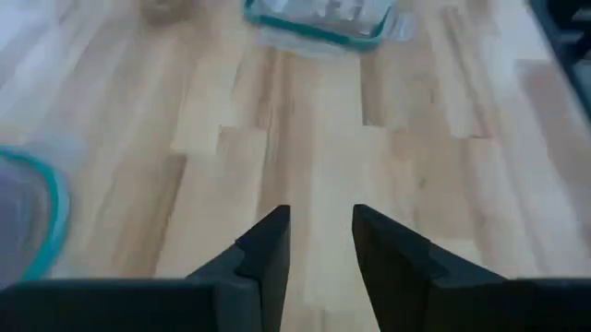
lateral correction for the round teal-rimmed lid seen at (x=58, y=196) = left
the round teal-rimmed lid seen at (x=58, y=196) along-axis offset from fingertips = 12 centimetres
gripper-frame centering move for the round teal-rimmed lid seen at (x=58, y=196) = left by 20 centimetres, down by 5 centimetres
